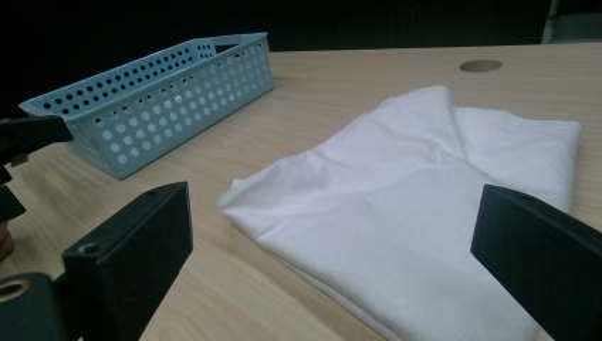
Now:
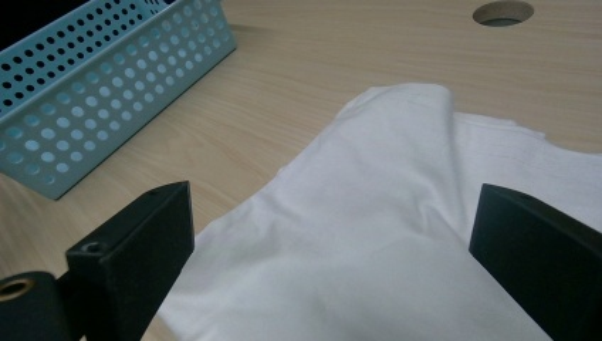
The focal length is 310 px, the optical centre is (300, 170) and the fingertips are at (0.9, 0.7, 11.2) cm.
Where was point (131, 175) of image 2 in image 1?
[190, 162]
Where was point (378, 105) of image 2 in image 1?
[398, 101]
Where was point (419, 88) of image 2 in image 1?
[428, 89]
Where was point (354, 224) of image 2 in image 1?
[386, 164]
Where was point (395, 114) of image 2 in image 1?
[412, 104]
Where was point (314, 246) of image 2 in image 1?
[355, 178]
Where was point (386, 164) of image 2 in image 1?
[408, 130]
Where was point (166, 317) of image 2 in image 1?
[243, 219]
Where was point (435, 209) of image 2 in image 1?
[446, 151]
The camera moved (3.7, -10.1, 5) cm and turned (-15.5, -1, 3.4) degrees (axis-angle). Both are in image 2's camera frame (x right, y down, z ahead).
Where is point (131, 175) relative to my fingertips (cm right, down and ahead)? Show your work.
Same point in image 1: (190, 162)
Lens distortion: small
Corrected for the turn = (190, 162) rotated by (15.5, 1, -3.4) degrees = (189, 83)
Parallax in y = 83 − 175 = -92 px
Pixels from centre = 83 − 170 = -87 px
Depth = (focal length × move down − pixels from centre × move ahead) ÷ parallax = (310 × (-10.1) − (-87) × 5) ÷ (-92) = (-3131 − (-435)) ÷ (-92) = -2696 ÷ (-92) = 29.3 cm
Right of the camera = (x − centre x) × depth ÷ focal length = (131 − 300) × 29.3 ÷ 310 = -16.0 cm
Down from the camera = (y − centre y) × depth ÷ focal length = (175 − 170) × 29.3 ÷ 310 = 0.5 cm
From the fingertips = (right, down, depth) − fingertips = (-16.0, 0.5, 29.3) − (0.9, 0.7, 11.2) = (-16.9, -0.2, 18.1) cm
Would closing now pinch that exact spot? no
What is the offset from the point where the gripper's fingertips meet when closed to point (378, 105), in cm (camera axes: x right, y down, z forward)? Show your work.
Same point in image 1: (398, 101)
Lens distortion: small
Corrected for the turn = (398, 101) rotated by (15.5, 1, -3.4) degrees = (408, -3)
Parallax in y = -3 − 105 = -108 px
Pixels from centre = -3 − 170 = -173 px
Depth = (focal length × move down − pixels from centre × move ahead) ÷ parallax = (310 × (-10.1) − (-173) × 5) ÷ (-108) = (-3131 − (-865)) ÷ (-108) = -2266 ÷ (-108) = 21.0 cm
Right of the camera = (x − centre x) × depth ÷ focal length = (378 − 300) × 21.0 ÷ 310 = 5.3 cm
Down from the camera = (y − centre y) × depth ÷ focal length = (105 − 170) × 21.0 ÷ 310 = -4.4 cm
From the fingertips = (right, down, depth) − fingertips = (5.3, -4.4, 21.0) − (0.9, 0.7, 11.2) = (4.4, -5.1, 9.8) cm
Would closing now pinch that exact spot? no
